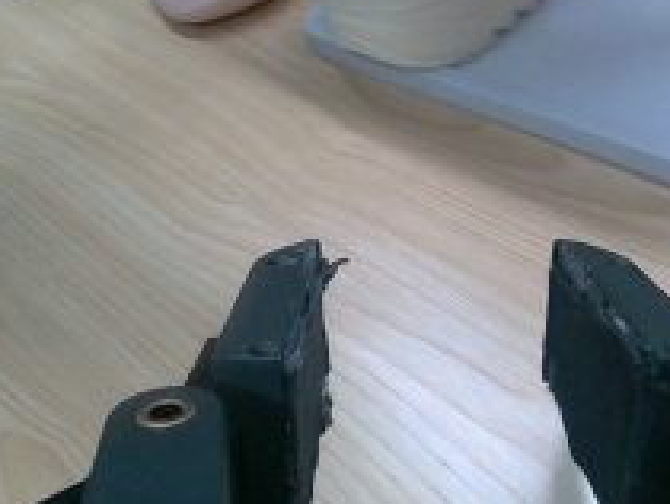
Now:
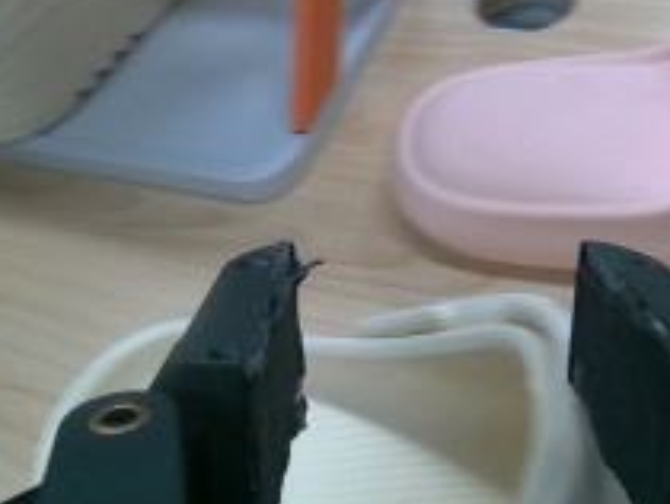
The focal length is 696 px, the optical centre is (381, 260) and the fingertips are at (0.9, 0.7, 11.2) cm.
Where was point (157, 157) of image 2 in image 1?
[596, 122]
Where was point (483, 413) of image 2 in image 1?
out of view
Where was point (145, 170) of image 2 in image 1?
[581, 133]
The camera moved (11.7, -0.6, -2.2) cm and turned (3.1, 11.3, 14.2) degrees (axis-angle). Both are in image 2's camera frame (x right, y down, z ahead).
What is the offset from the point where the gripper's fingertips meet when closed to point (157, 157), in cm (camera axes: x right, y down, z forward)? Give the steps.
In image 1: (596, 122)
Lens distortion: small
Corrected for the turn = (596, 122) rotated by (-3.1, -11.3, -14.2) degrees = (419, 135)
Shift in x = 419 − 157 = 262 px
Pixels from centre = 419 − 381 = 38 px
Depth = (focal length × move right − pixels from centre × move ahead) / shift = (696 × 11.7 − 38 × (-2.2)) / 262 = (8143.2 − (-83.6)) / 262 = 8226.8 / 262 = 31.4 cm
Right of the camera = (x − centre x) × depth / focal length = (157 − 381) × 31.4 / 696 = -10.1 cm
Down from the camera = (y − centre y) × depth / focal length = (157 − 260) × 31.4 / 696 = -4.6 cm
From the fingertips = (right, down, depth) − fingertips = (-10.1, -4.6, 31.4) − (0.9, 0.7, 11.2) = (-11.0, -5.3, 20.2) cm
Would closing now pinch that exact spot? no
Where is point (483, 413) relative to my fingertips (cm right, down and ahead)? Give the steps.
In image 1: out of view, so can't triangulate
Depth ≈ 17.6 cm
Right of the camera = (x − centre x) × depth / focal length = (483 − 381) × 17.6 / 696 = 2.6 cm
Down from the camera = (y − centre y) × depth / focal length = (413 − 260) × 17.6 / 696 = 3.9 cm
From the fingertips = (right, down, depth) − fingertips = (2.6, 3.9, 17.6) − (0.9, 0.7, 11.2) = (1.7, 3.2, 6.4) cm
Would closing now pinch that exact spot? no
